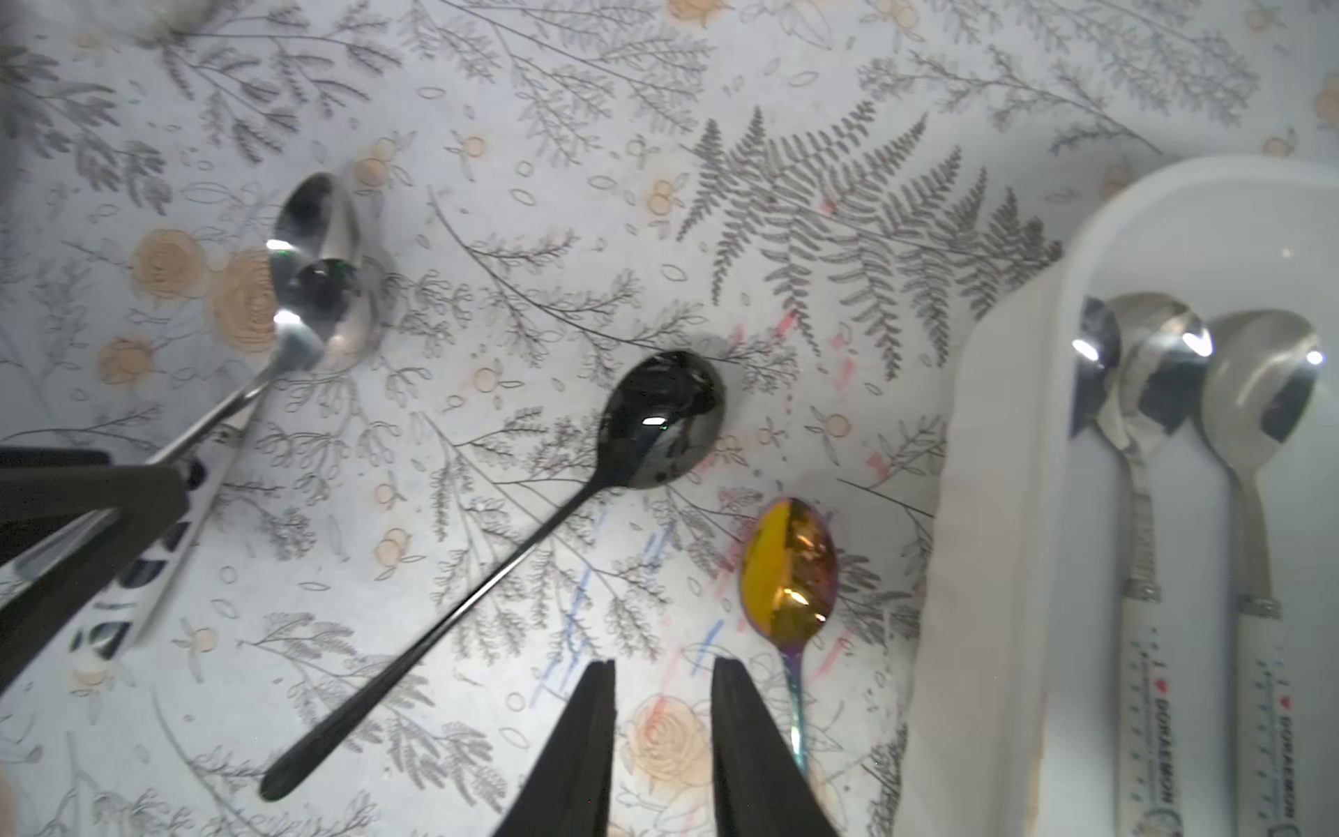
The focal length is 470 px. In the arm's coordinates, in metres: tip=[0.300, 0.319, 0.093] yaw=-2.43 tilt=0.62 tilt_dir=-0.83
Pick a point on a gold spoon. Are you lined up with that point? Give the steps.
Gold spoon: at (788, 577)
Going straight down, the gripper lands at: (670, 603)
Error right in the picture ≈ 0.038 m
Error up in the picture ≈ 0.012 m
Picture right, in the arm's axes = (cos(yaw), sin(yaw)) = (cos(-2.43), sin(-2.43)) = (-0.757, -0.653)
Picture up, in the arm's axes = (-sin(yaw), cos(yaw)) = (0.653, -0.757)
Move = error right · picture right + error up · picture up = 0.038 · (-0.757, -0.653) + 0.012 · (0.653, -0.757) = (-0.021, -0.034) m
Goal = tip + move = (0.300, 0.319) + (-0.021, -0.034) = (0.279, 0.285) m
Length of the move = √((-0.021)² + (-0.034)²) = 0.040 m
Lined up (within 0.02 m)? 0.040 ≥ 0.02, so no
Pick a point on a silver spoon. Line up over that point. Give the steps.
Silver spoon: at (1164, 335)
Going straight down, the gripper lands at: (670, 603)
Error right in the picture ≈ 0.163 m
Error up in the picture ≈ 0.085 m
Picture right, in the arm's axes = (cos(yaw), sin(yaw)) = (cos(-2.43), sin(-2.43)) = (-0.757, -0.653)
Picture up, in the arm's axes = (-sin(yaw), cos(yaw)) = (0.653, -0.757)
Move = error right · picture right + error up · picture up = 0.163 · (-0.757, -0.653) + 0.085 · (0.653, -0.757) = (-0.068, -0.171) m
Goal = tip + move = (0.300, 0.319) + (-0.068, -0.171) = (0.232, 0.148) m
Length of the move = √((-0.068)² + (-0.171)²) = 0.184 m
Lined up already (within 0.02 m)? 0.184 ≥ 0.02, so no
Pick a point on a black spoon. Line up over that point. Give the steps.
Black spoon: at (667, 402)
Going straight down, the gripper lands at: (670, 603)
Error right in the picture ≈ -0.001 m
Error up in the picture ≈ 0.064 m
Picture right, in the arm's axes = (cos(yaw), sin(yaw)) = (cos(-2.43), sin(-2.43)) = (-0.757, -0.653)
Picture up, in the arm's axes = (-sin(yaw), cos(yaw)) = (0.653, -0.757)
Move = error right · picture right + error up · picture up = -0.001 · (-0.757, -0.653) + 0.064 · (0.653, -0.757) = (0.043, -0.048) m
Goal = tip + move = (0.300, 0.319) + (0.043, -0.048) = (0.343, 0.271) m
Length of the move = √(0.043² + (-0.048)²) = 0.064 m
Lined up already (within 0.02 m)? 0.064 ≥ 0.02, so no
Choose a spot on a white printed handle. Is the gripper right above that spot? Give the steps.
White printed handle: at (1146, 792)
Going straight down, the gripper lands at: (670, 603)
Error right in the picture ≈ 0.157 m
Error up in the picture ≈ -0.052 m
Picture right, in the arm's axes = (cos(yaw), sin(yaw)) = (cos(-2.43), sin(-2.43)) = (-0.757, -0.653)
Picture up, in the arm's axes = (-sin(yaw), cos(yaw)) = (0.653, -0.757)
Move = error right · picture right + error up · picture up = 0.157 · (-0.757, -0.653) + (-0.052) · (0.653, -0.757) = (-0.153, -0.063) m
Goal = tip + move = (0.300, 0.319) + (-0.153, -0.063) = (0.147, 0.256) m
Length of the move = √((-0.153)² + (-0.063)²) = 0.165 m
Lined up (within 0.02 m)? 0.165 ≥ 0.02, so no
